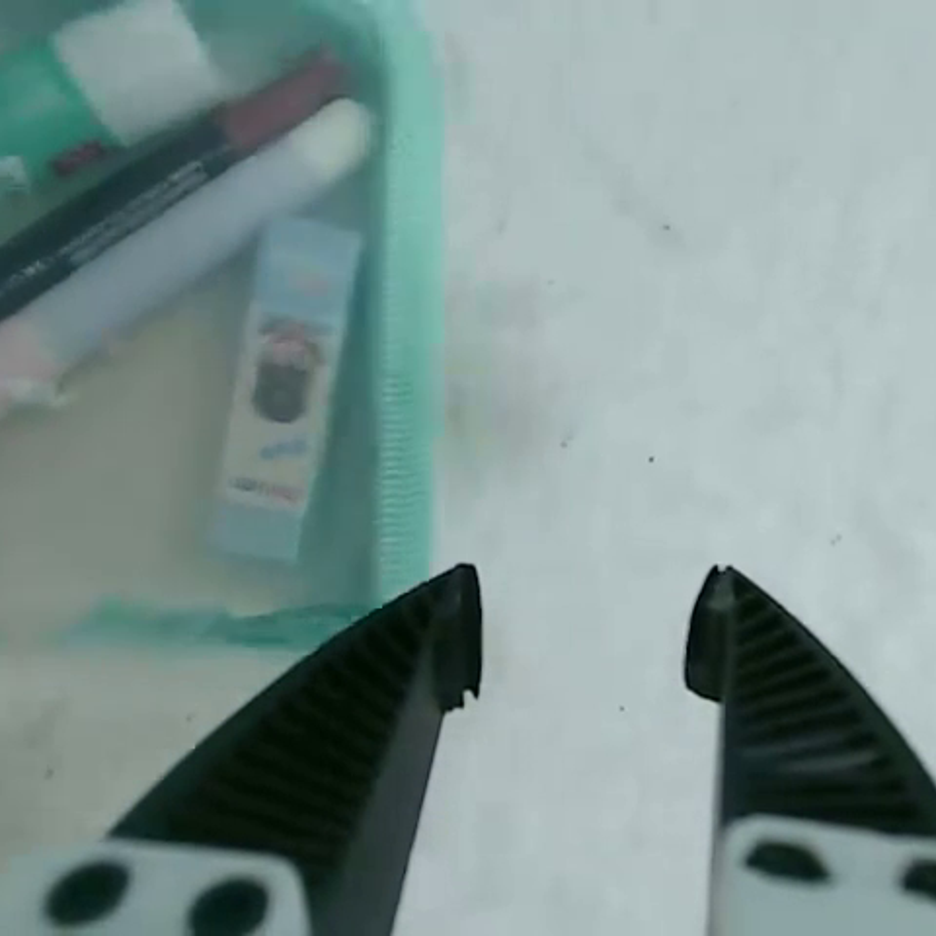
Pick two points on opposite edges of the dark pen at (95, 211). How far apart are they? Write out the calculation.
Physical size ~ 1.2 cm
Endpoints: (82, 191), (116, 242)
Size in pixels = sqrt((116 - 82)**2 + (242 - 191)**2) = 61 px
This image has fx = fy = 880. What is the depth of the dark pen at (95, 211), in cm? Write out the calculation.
Distance from the camera = focal length * physical size / size in pixels = 880 * 1.2 / 61 = 17.3 cm
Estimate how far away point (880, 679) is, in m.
0.20
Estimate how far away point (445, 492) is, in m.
0.19
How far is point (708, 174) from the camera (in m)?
0.19
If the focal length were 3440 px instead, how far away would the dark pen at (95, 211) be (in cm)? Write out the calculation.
Distance from the camera = focal length * physical size / size in pixels = 3440 * 1.2 / 61 = 67.7 cm
